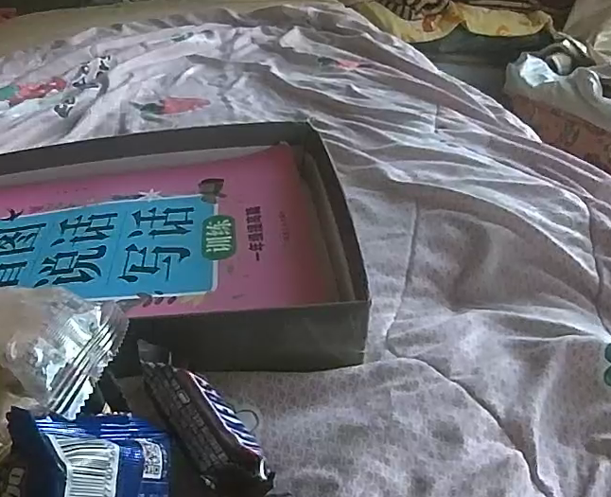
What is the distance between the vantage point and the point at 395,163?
429mm

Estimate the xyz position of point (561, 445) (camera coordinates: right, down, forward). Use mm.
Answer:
(113, 76, 221)

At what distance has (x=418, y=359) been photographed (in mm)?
257

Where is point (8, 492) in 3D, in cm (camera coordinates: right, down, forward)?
(-8.6, 7.0, 14.2)

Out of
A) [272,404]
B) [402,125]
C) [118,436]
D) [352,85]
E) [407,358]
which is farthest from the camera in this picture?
[352,85]

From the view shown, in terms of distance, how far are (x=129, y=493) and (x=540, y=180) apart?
1.143 ft

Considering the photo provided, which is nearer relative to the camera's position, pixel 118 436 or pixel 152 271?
pixel 118 436

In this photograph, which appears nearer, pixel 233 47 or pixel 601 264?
pixel 601 264

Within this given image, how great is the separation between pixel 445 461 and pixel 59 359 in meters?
0.144

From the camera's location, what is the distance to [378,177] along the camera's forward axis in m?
0.400

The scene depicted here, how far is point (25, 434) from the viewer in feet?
0.485

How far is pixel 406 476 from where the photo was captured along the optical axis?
0.197m

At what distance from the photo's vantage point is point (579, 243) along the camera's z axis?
33.7 cm

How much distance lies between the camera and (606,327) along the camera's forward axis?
11.76 inches

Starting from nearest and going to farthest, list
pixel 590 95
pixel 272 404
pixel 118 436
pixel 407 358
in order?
pixel 118 436 → pixel 272 404 → pixel 407 358 → pixel 590 95

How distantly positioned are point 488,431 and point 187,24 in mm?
948

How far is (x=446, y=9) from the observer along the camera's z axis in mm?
1545

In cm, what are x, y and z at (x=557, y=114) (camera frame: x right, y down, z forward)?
(63.0, -35.2, 132.2)

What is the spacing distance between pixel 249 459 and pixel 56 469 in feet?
0.225

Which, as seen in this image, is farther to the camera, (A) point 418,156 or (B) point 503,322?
(A) point 418,156

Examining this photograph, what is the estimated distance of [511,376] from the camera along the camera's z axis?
0.793 feet

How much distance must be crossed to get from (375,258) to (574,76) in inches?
50.12

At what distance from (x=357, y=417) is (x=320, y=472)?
31 mm
